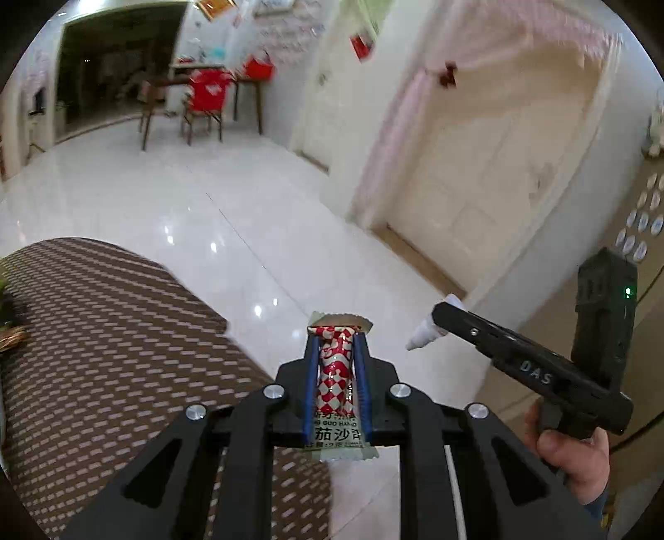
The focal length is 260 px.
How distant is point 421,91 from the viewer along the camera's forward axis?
105.8cm

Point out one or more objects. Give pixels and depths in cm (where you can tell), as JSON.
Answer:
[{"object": "red-and-white checked snack wrapper", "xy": [336, 374], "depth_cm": 10.5}, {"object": "red chair", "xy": [208, 95], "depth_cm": 173.3}, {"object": "bottle", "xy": [427, 327]}, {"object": "round brown dotted table", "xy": [104, 332]}, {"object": "cream door", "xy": [489, 166], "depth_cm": 120.8}]

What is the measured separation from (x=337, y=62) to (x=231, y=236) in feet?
6.231

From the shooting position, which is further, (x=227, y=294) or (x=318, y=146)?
(x=318, y=146)

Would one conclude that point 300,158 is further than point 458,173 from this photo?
Yes

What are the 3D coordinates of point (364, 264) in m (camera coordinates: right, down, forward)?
(0.175, -0.076, 1.474)

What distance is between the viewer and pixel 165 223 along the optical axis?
1206 millimetres

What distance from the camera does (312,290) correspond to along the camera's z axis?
1.210 m

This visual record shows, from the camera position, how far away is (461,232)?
1512mm

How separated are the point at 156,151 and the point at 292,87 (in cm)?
149.9

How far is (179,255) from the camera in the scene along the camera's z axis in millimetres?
1090

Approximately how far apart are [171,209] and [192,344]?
59.82 inches

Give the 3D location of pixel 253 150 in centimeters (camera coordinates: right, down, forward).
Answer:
(-81.3, -128.0, 226.0)

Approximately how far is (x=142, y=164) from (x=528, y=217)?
2791 mm

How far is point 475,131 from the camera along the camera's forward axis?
1167mm

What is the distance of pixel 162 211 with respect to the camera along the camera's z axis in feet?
4.163

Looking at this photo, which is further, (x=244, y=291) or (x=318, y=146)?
(x=318, y=146)

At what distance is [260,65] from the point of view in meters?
2.042
